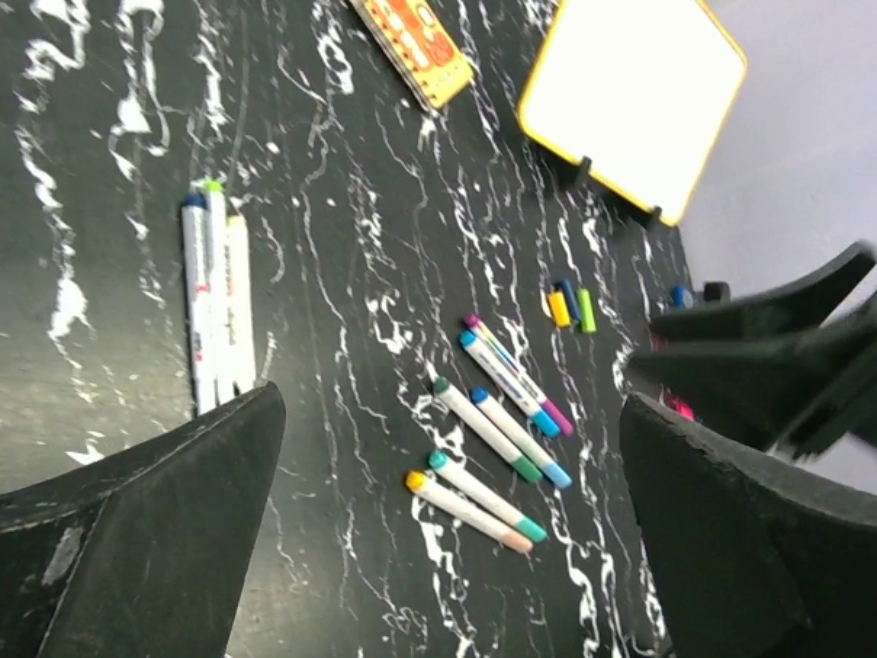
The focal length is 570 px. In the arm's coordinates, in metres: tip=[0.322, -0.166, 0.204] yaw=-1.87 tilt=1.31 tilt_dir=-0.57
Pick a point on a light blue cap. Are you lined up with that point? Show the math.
Light blue cap: at (556, 474)
Spot straight below the gripper: (175, 458)
Gap right in the image ~ 0.293 m
Gap up in the image ~ 0.012 m, ignoring height (the point only appears below the landing spot because of the viewpoint)
Image right, in the arm's axes = (cos(yaw), sin(yaw)) = (cos(-1.87), sin(-1.87)) = (-0.295, -0.956)
Image up, in the arm's axes = (-sin(yaw), cos(yaw)) = (0.956, -0.295)
Move = gap right * image right + gap up * image up = 0.293 * (-0.295, -0.956) + 0.012 * (0.956, -0.295) = (-0.075, -0.284) m
Goal = tip + move = (0.322, -0.166) + (-0.075, -0.284) = (0.247, -0.450) m
Distance to move = sqrt((-0.075)**2 + (-0.284)**2) = 0.294 m
Lined up (within 0.02 m)? 0.294 >= 0.02, so no
